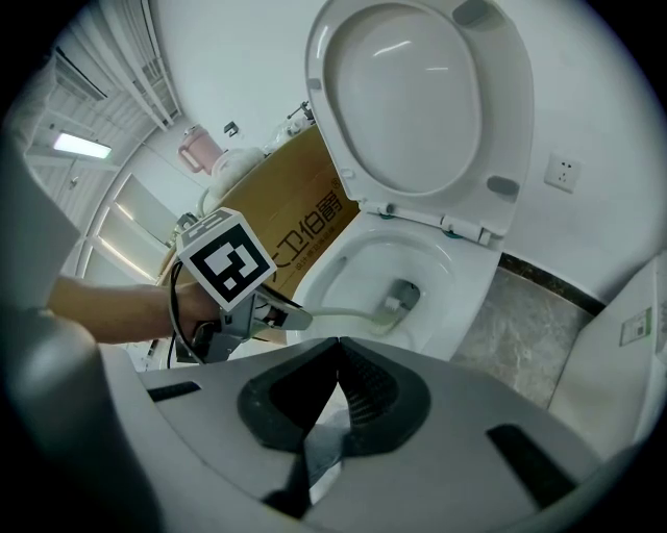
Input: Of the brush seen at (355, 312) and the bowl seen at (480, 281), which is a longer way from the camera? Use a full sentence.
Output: In terms of distance to the camera, between the brush seen at (355, 312) and the bowl seen at (480, 281) the larger belongs to the brush.
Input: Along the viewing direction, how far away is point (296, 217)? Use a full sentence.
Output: Point (296, 217) is at a depth of 44.7 cm.
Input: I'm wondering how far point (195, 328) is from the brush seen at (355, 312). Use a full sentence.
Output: The straight-line distance between the brush seen at (355, 312) and point (195, 328) is 37.6 cm.
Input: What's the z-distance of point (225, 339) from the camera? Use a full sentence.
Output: In camera coordinates, point (225, 339) has a depth of 13.9 cm.
